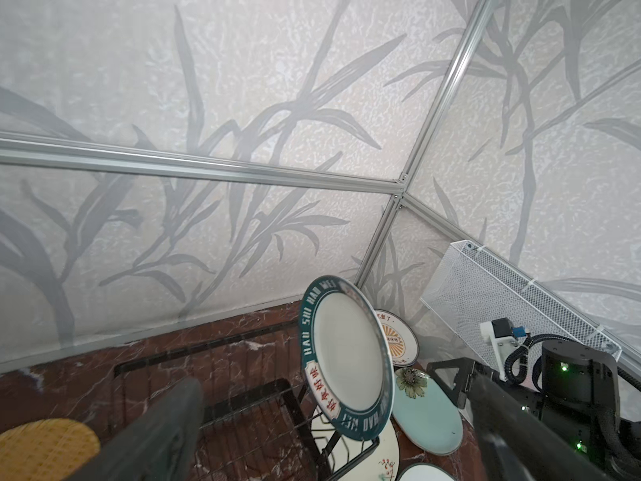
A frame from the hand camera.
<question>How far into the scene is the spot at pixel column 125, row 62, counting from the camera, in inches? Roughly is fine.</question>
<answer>About 16 in from the camera.</answer>
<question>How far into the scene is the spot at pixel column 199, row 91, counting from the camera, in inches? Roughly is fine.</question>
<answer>About 18 in from the camera.</answer>
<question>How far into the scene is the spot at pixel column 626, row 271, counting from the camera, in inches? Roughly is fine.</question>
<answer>About 19 in from the camera.</answer>
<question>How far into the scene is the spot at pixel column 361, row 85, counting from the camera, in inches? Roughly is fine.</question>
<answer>About 24 in from the camera.</answer>
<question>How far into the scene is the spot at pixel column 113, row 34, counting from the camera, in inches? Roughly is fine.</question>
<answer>About 15 in from the camera.</answer>
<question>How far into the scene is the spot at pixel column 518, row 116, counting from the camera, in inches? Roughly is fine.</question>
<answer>About 24 in from the camera.</answer>
